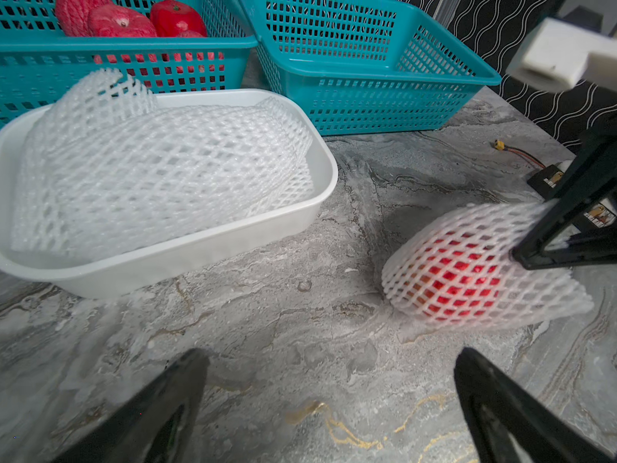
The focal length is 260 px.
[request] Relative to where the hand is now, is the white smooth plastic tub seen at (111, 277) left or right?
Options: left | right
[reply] left
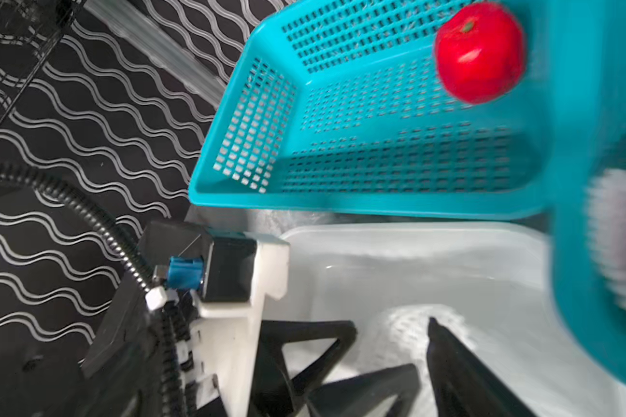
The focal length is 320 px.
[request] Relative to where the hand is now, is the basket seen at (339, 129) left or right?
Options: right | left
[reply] right
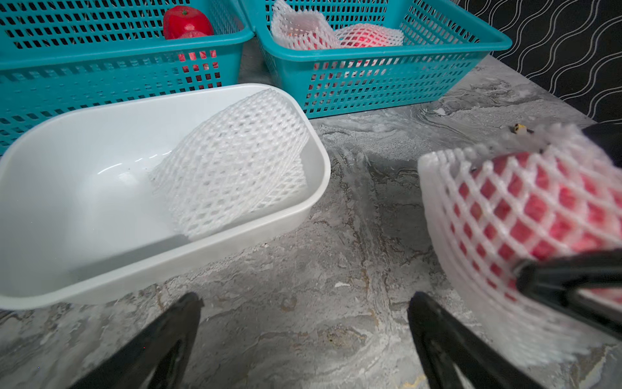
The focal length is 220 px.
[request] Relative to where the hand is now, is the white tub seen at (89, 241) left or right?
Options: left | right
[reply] left
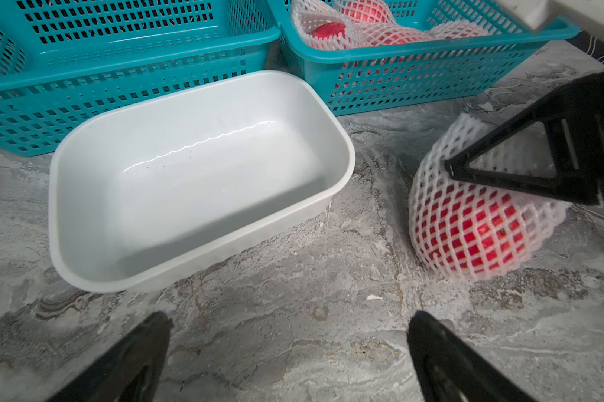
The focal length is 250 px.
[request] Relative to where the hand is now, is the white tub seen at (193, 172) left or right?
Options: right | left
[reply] left
